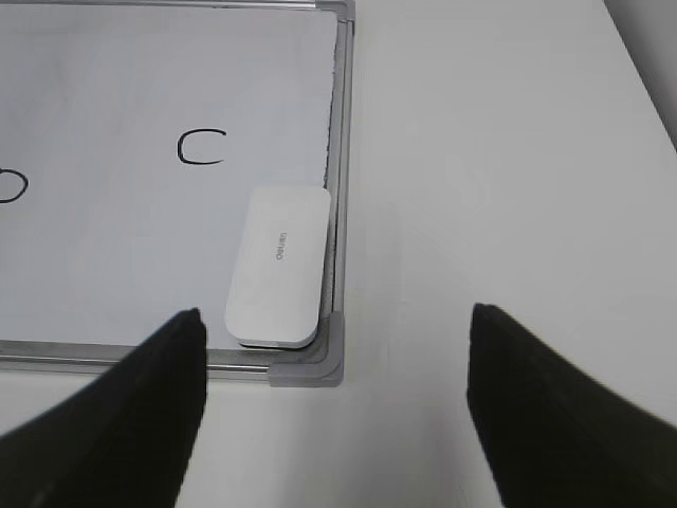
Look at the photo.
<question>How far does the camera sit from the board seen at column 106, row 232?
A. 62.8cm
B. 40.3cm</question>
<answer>B</answer>
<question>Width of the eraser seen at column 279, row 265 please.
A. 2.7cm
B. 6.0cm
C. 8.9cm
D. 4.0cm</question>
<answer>B</answer>
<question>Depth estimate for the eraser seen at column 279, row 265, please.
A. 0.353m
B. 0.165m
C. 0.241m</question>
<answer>A</answer>
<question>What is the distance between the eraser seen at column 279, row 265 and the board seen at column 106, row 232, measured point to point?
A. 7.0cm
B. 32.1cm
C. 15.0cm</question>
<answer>C</answer>
